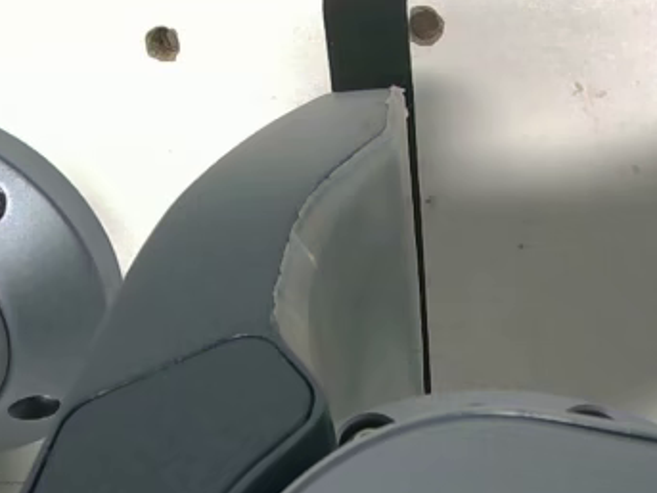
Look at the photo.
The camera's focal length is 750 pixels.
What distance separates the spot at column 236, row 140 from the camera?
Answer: 192 millimetres
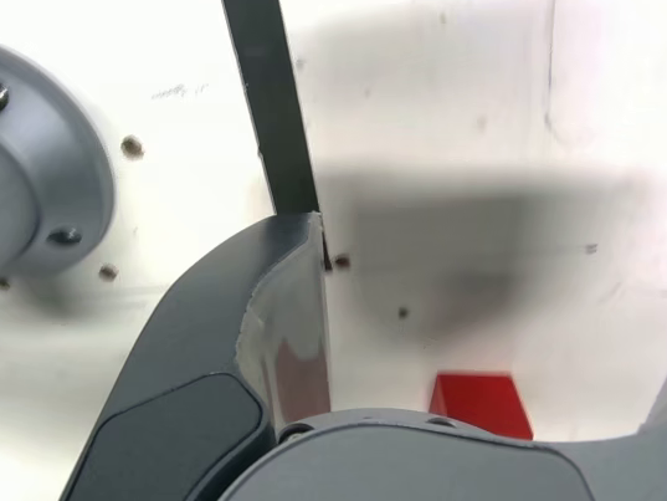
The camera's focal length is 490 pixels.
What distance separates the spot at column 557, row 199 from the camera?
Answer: 207 millimetres
